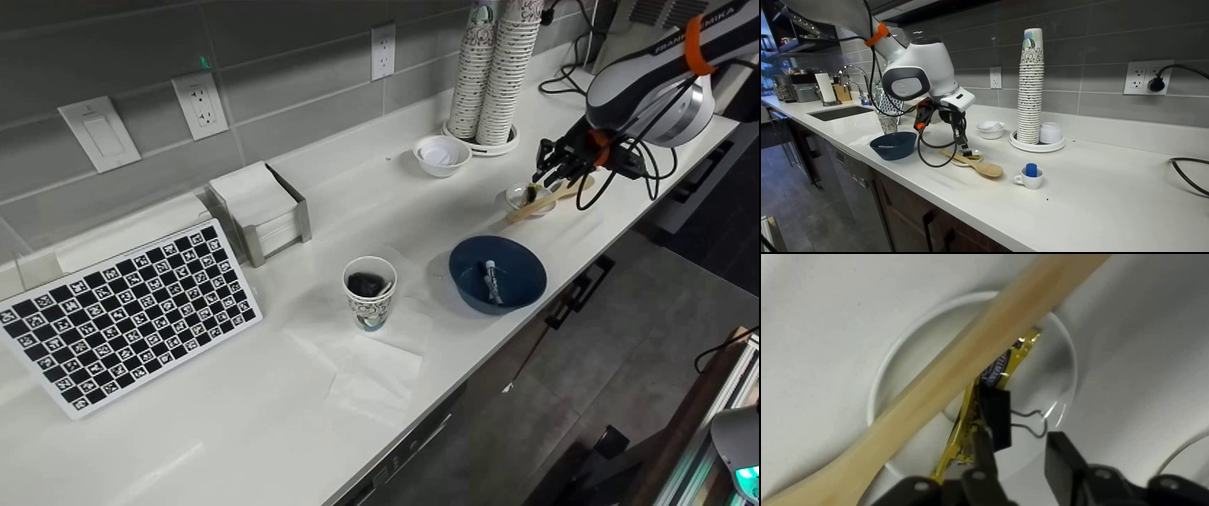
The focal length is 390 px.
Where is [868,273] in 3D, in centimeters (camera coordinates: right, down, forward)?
(-5.3, -4.8, 17.7)

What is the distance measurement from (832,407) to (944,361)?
66 millimetres

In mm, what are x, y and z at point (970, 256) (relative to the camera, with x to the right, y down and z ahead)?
(-7, -59, 194)

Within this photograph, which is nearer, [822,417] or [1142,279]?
[822,417]

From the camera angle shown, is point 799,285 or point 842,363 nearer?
point 799,285

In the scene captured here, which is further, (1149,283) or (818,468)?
(1149,283)

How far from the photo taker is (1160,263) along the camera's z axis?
24.5 centimetres

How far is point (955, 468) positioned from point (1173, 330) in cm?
17.2

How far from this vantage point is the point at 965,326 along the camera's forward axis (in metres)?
0.192

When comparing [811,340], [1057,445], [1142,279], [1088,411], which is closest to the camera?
[1057,445]

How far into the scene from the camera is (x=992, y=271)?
0.202 meters

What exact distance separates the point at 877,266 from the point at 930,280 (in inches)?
1.03

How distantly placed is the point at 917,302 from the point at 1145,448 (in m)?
0.227

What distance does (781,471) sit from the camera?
0.200 m

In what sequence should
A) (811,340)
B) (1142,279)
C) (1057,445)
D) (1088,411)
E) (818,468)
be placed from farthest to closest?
1. (1088,411)
2. (1142,279)
3. (818,468)
4. (811,340)
5. (1057,445)

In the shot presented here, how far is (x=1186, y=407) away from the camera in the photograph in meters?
0.320

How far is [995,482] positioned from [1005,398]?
0.277ft

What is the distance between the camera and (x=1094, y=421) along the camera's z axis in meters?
0.284

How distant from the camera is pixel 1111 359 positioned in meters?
0.264

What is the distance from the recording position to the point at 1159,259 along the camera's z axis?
0.799 feet

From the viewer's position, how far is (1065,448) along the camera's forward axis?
152 millimetres

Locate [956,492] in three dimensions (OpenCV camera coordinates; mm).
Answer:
(-9, 36, 124)
